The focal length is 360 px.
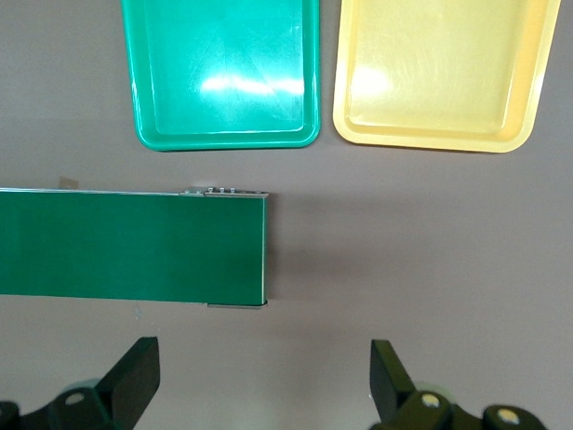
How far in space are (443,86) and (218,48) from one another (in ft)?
1.016

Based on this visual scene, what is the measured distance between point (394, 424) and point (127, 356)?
95 millimetres

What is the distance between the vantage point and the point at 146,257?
0.486m

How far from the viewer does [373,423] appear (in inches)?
23.93

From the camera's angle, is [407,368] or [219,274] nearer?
[219,274]

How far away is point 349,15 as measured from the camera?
450 mm

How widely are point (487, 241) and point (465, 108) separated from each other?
0.197m

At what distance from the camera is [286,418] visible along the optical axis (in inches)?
24.18

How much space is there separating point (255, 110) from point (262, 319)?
1.054 ft

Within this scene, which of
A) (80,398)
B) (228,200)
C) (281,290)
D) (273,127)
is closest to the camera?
(80,398)

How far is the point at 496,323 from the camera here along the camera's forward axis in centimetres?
55.6

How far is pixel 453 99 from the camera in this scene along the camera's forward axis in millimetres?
487

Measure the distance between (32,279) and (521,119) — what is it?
2.307ft

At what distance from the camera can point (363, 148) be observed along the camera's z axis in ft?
1.666

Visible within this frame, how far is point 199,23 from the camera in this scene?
48.3 cm

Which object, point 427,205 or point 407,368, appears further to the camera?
point 407,368

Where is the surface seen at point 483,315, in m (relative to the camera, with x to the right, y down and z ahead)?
(0.308, 0.158, 0.554)

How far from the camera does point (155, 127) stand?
51.4cm

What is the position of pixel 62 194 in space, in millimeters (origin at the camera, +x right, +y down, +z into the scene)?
(-293, -27, 472)

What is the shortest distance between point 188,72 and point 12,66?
250mm

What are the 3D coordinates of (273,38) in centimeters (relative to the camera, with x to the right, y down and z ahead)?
(-1.7, -23.7, 48.3)

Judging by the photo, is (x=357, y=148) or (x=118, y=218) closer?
(x=118, y=218)

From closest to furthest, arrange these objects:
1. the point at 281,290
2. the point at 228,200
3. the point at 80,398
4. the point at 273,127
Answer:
the point at 80,398 → the point at 228,200 → the point at 273,127 → the point at 281,290
